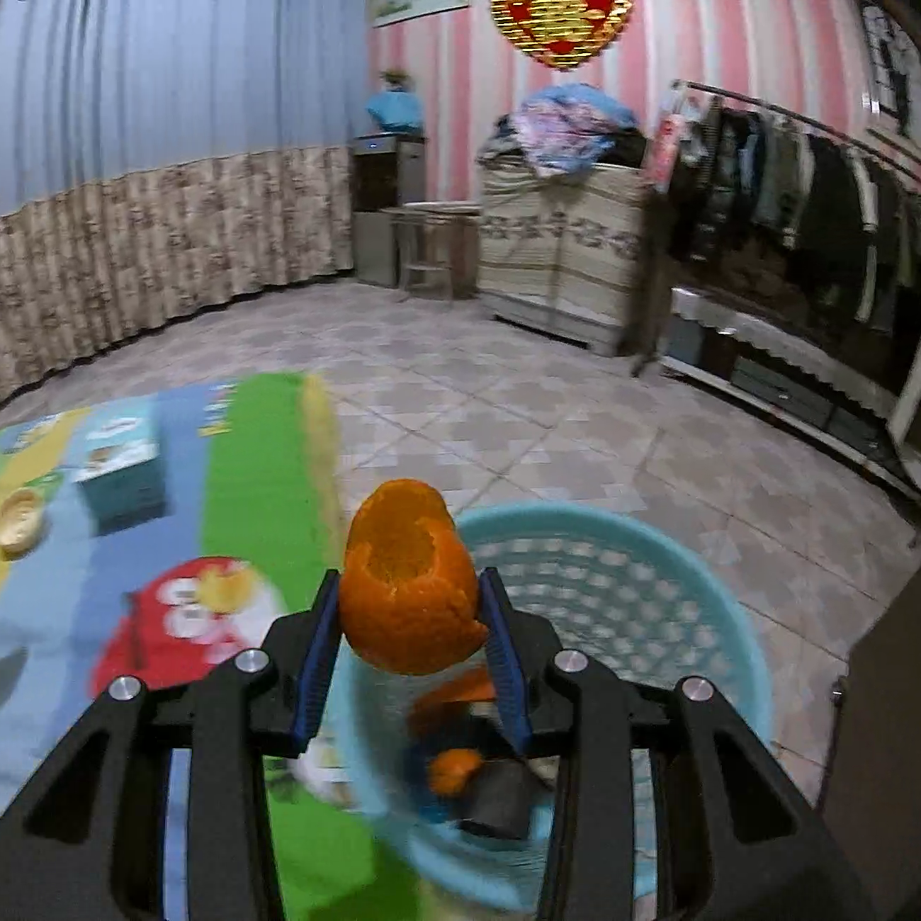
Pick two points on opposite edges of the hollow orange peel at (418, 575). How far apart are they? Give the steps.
Actual size ≈ 3.2 cm
Opposite edges: (339, 590), (473, 566)
Size in pixels = √((473 − 339)² + (590 − 566)²) = 136 px
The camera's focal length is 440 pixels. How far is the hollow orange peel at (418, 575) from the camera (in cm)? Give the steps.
Depth = focal length × actual size / size in pixels = 440 × 3.2 / 136 = 10.4 cm
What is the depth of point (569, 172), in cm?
138.5
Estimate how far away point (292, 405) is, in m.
0.44
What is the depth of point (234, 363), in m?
1.72
